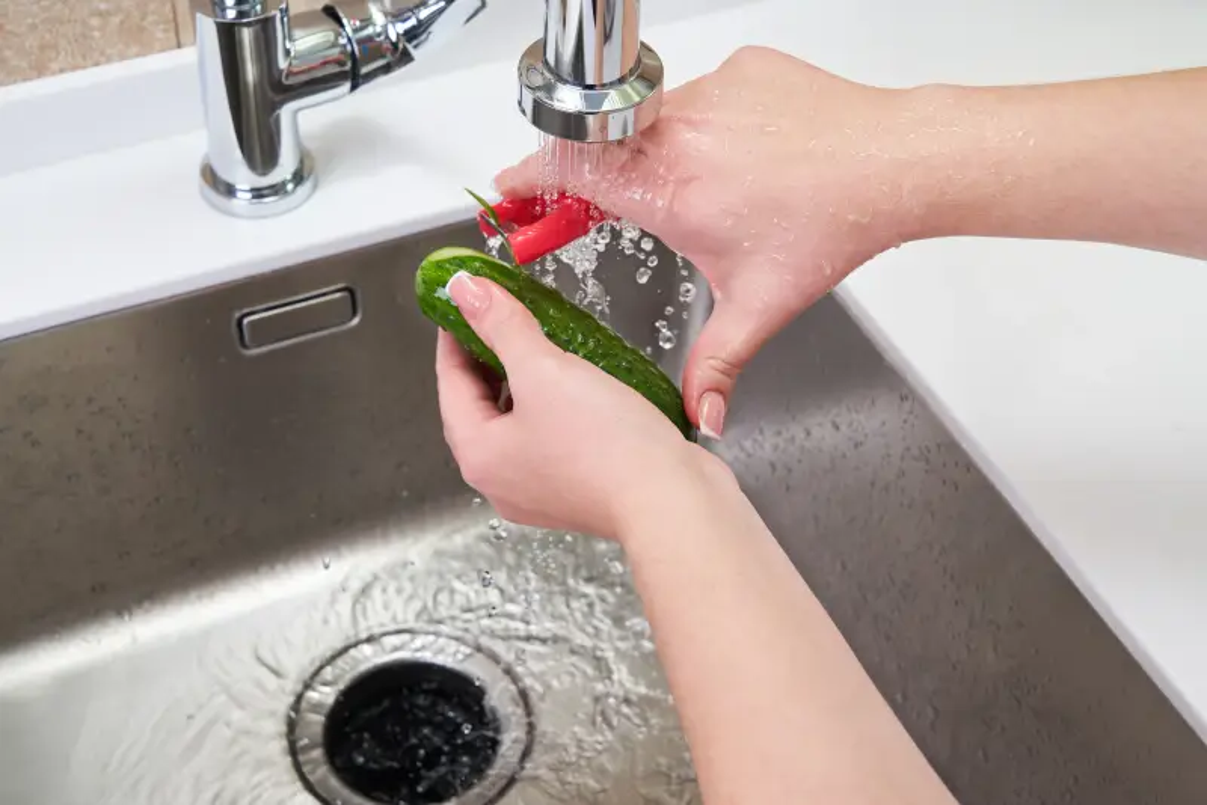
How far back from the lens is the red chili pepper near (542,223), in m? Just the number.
0.797
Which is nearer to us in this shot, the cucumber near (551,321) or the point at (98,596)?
cucumber near (551,321)
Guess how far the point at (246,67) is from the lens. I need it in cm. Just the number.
84.9
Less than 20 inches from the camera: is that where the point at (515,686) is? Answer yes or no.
No
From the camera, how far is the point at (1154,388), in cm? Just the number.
87.8
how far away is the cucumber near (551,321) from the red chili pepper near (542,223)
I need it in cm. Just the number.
4.4
